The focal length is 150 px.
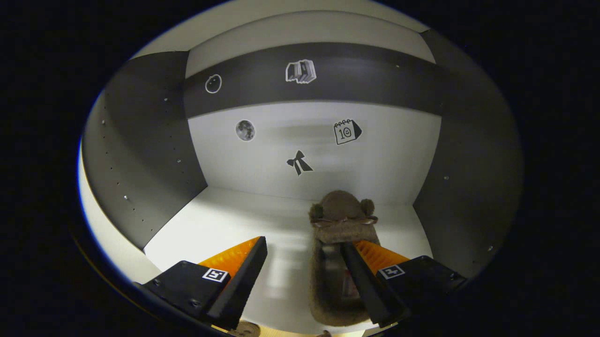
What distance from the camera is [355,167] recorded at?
0.24 m

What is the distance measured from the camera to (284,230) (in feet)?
0.75

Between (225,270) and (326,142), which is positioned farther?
(326,142)

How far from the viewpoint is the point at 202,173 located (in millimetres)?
328

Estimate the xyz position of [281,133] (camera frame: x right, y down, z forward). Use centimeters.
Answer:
(-3.1, -7.2, 23.5)

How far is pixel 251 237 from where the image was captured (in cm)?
21.2

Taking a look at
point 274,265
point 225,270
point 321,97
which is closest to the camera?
point 225,270

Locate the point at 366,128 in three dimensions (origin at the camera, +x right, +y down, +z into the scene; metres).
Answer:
(0.099, -0.074, 0.202)

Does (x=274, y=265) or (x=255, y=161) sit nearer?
(x=274, y=265)

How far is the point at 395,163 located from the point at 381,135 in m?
0.06

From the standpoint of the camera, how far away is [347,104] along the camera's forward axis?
190mm

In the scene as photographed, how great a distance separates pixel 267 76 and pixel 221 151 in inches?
7.51

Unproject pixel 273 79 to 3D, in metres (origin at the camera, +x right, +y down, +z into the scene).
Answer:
(-0.043, -0.163, 0.188)

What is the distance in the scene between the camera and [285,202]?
29.7cm

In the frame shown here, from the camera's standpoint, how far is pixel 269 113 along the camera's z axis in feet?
0.72

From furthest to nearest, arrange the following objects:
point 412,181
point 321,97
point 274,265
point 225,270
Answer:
point 412,181, point 321,97, point 274,265, point 225,270

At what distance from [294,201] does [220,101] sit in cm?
26.7

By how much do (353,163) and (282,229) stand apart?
171mm

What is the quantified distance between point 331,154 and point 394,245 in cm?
20.1

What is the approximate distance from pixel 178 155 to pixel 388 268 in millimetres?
388

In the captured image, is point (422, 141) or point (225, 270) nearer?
point (225, 270)

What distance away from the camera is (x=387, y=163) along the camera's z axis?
22.2 cm

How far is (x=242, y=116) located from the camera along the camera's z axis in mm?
230
